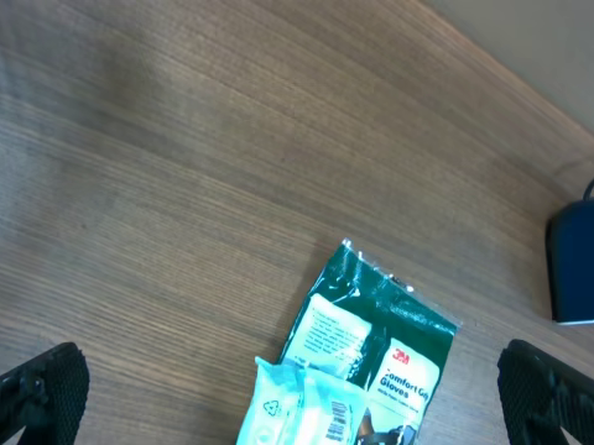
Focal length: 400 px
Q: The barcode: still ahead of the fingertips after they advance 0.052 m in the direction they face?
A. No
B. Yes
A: B. Yes
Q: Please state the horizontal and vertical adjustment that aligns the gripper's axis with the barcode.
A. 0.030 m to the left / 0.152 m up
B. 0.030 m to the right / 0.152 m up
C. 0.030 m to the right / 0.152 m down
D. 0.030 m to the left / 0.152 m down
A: C. 0.030 m to the right / 0.152 m down
